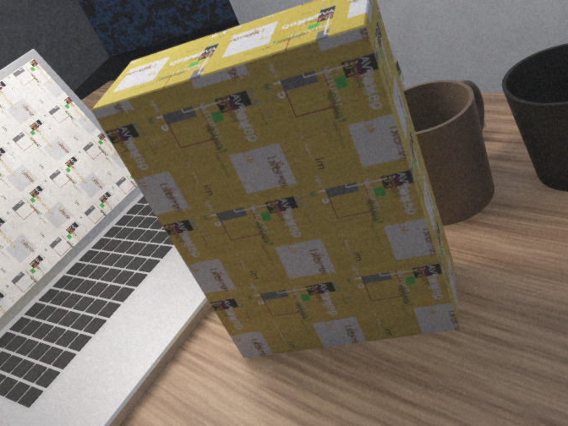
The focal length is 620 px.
I'm trying to tell which is farther from the camera, the laptop near (36,261) or point (466,241).
=> the laptop near (36,261)
Which is the more faraway one, the mug near (452,145) or the box near (290,178)?
=> the mug
For this image, determine the depth of point (262,215). Measure in inches.
=> 15 inches
So how far away from us is point (492,143) in this picture? Measure in inches.
=> 22 inches
how much behind point (253,179) is point (518,46)
Measure in inches.
=> 24 inches
What's the camera depth reading for point (173,405)? Measure in inches.
=> 18 inches
How far is point (511,256) from me, looking through this camera? Measure in inches.
=> 17 inches
